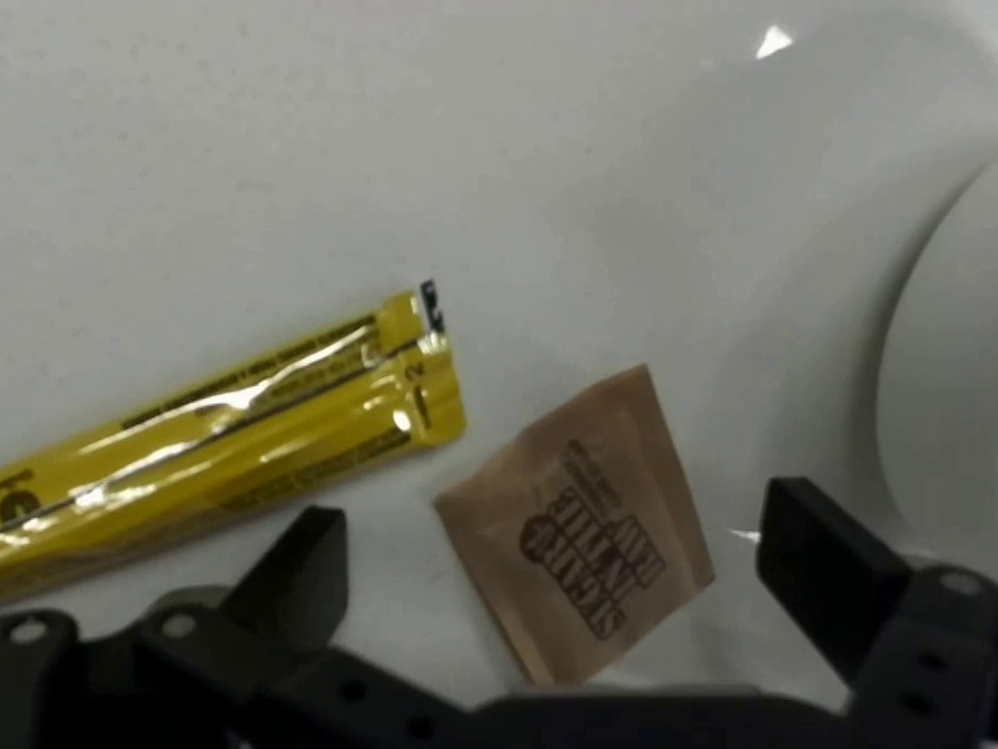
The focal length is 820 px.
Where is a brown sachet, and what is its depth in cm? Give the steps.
Location: (569, 518)
Edges: (481, 593), (685, 478)
Apparent span = √((685 - 481)² + (593 - 478)²) = 234 px
Actual span ≈ 5.0 cm
Depth = focal length × actual span / apparent span = 820 × 5.0 / 234 = 17.5 cm
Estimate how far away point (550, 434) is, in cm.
15.9
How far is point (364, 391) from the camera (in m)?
0.14
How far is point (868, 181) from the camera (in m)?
0.17
